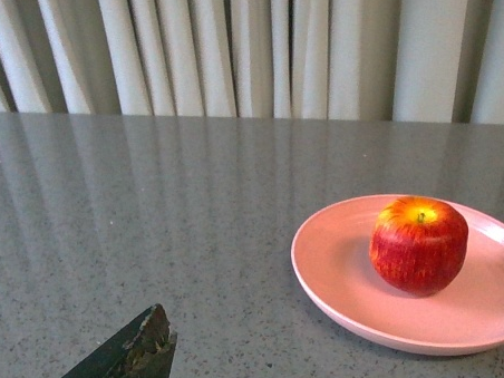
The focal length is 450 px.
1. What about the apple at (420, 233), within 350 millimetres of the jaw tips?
yes
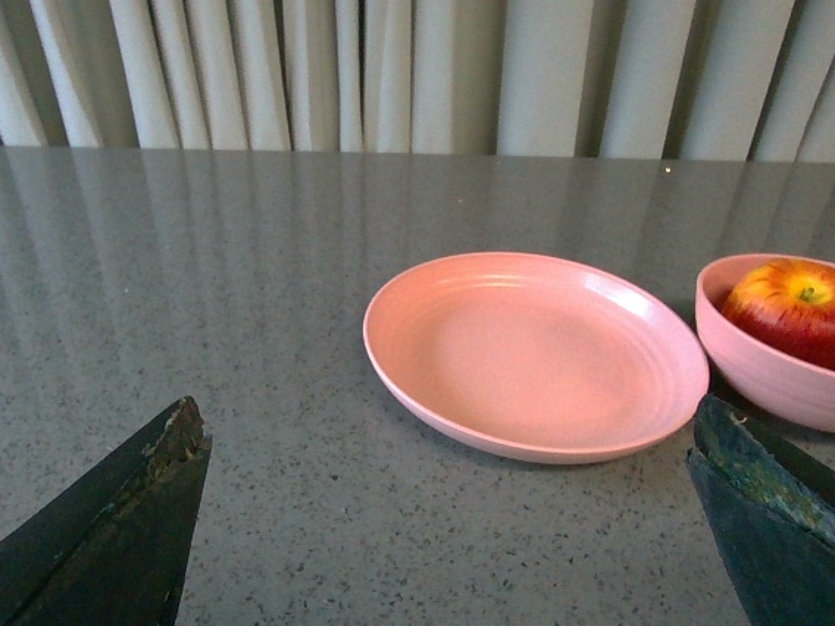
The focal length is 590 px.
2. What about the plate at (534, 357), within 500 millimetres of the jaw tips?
yes
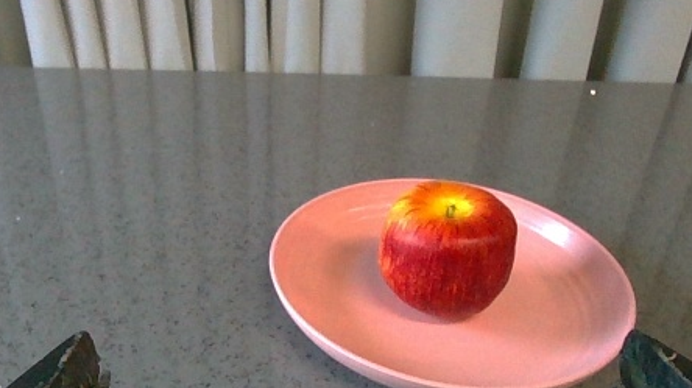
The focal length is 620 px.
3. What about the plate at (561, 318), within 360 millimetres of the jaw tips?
yes
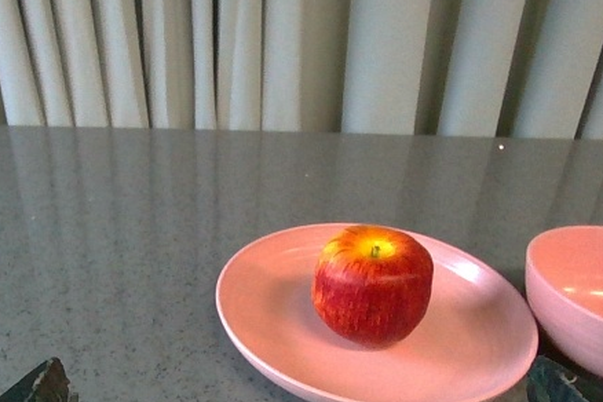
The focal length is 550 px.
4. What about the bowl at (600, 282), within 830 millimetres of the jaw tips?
yes
